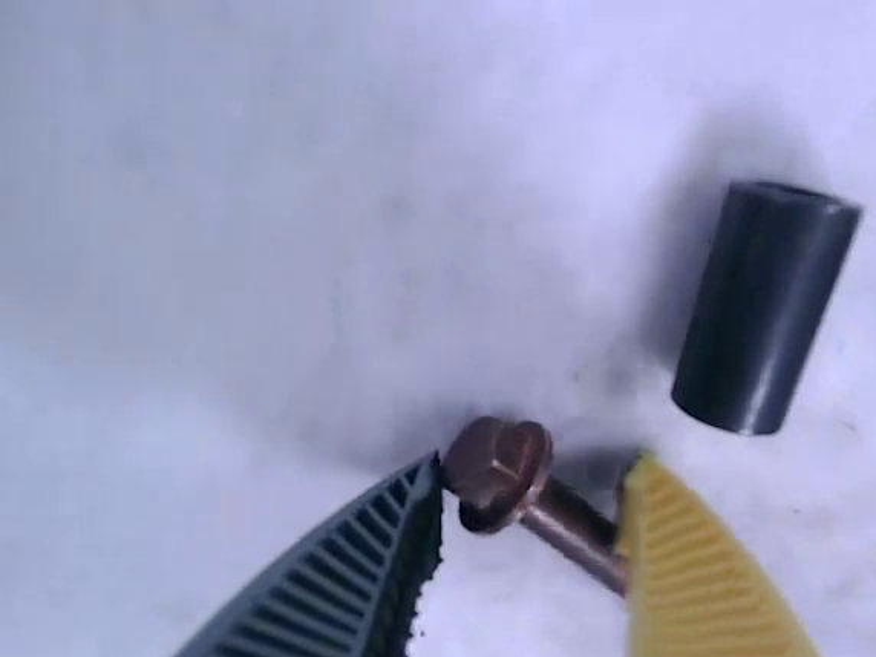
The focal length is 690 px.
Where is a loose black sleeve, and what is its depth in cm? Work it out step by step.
Position in the image: (764, 307)
Opposite edges: (725, 430), (797, 189)
Size in the image = sqrt((797 - 725)^2 + (430 - 189)^2) = 252 px
Physical size: about 3.7 cm
Depth = focal length * physical size / size in the image = 690 * 3.7 / 252 = 10.1 cm
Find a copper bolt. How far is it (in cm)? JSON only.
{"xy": [521, 496], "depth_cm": 11.0}
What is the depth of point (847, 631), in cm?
14.6
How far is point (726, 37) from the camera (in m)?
0.100
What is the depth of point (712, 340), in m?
0.104
